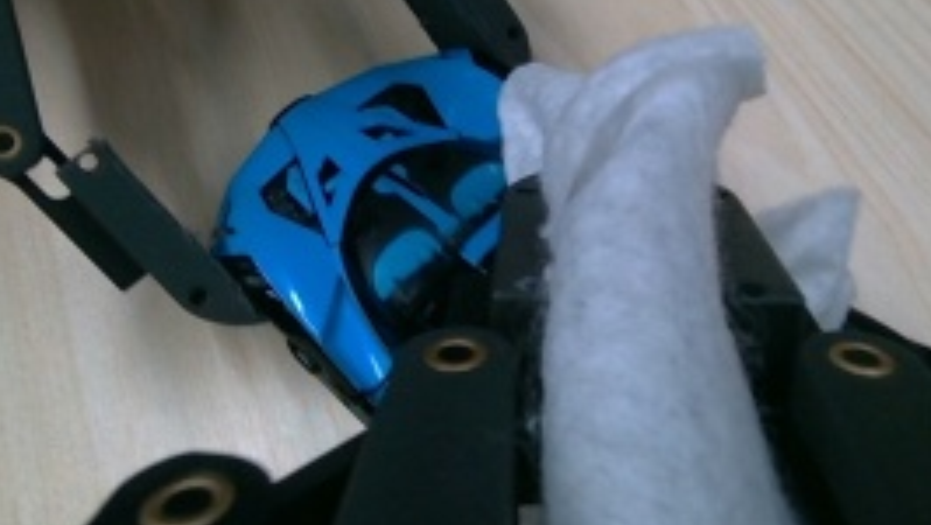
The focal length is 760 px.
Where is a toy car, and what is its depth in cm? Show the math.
Position in the image: (355, 232)
Opposite edges: (275, 321), (484, 72)
Span in the image = √((484 - 275)² + (321 - 72)²) = 325 px
True span ≈ 6.3 cm
Distance = focal length × true span / span in the image = 760 × 6.3 / 325 = 14.7 cm
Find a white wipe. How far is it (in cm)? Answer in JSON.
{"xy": [670, 516], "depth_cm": 5.9}
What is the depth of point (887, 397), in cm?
6.3
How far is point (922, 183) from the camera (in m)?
0.162
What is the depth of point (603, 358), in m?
0.070
